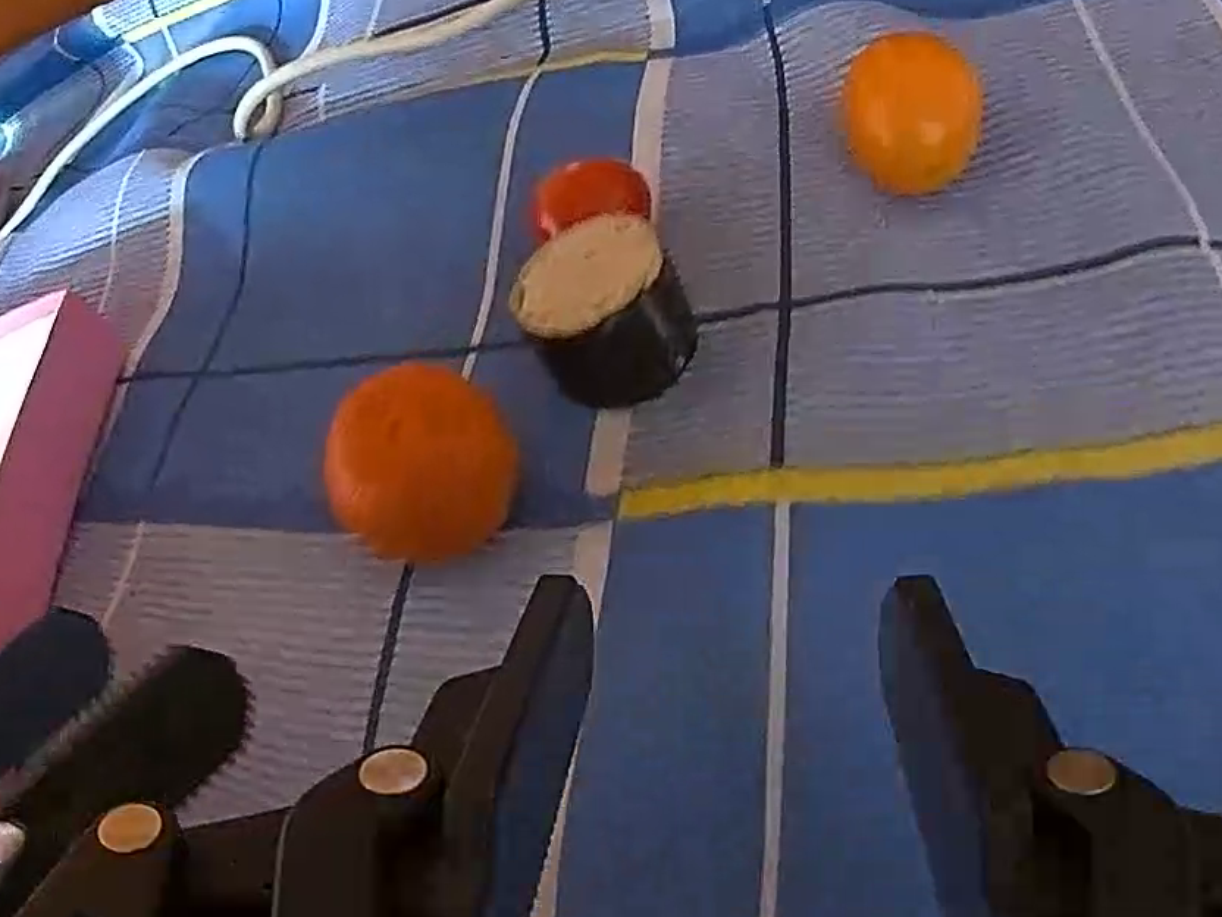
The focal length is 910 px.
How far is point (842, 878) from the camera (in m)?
0.118
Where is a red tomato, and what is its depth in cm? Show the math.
Position in the image: (591, 197)
Endpoints: (531, 208), (645, 181)
Apparent size = √((645 - 531)² + (208 - 181)²) = 117 px
Real size ≈ 2.7 cm
Depth = focal length × real size / apparent size = 910 × 2.7 / 117 = 21.0 cm
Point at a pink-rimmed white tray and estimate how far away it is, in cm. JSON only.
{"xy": [18, 463], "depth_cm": 18.4}
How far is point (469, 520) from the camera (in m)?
0.164
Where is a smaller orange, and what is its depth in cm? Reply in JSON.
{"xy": [908, 109], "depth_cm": 19.0}
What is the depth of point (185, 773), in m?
0.099
